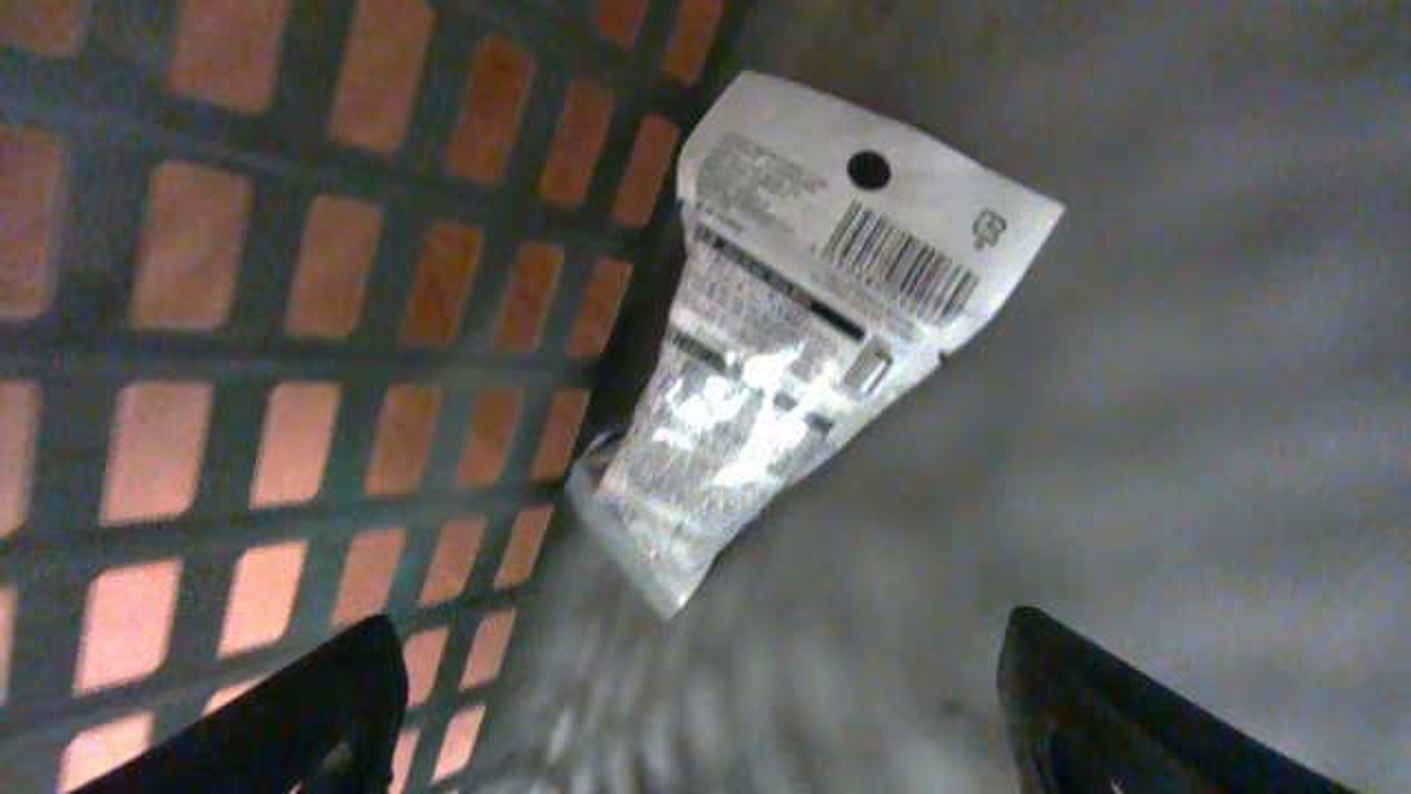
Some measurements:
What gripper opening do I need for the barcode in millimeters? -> roughly 12 mm
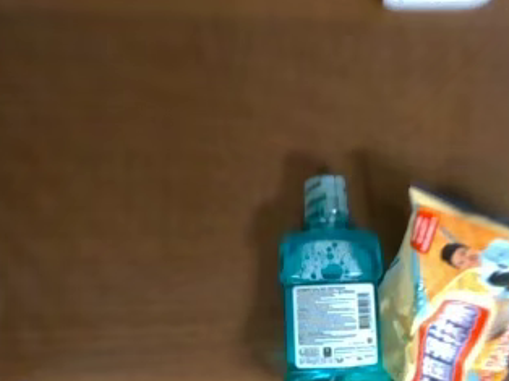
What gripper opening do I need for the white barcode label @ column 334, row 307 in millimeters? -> roughly 57 mm
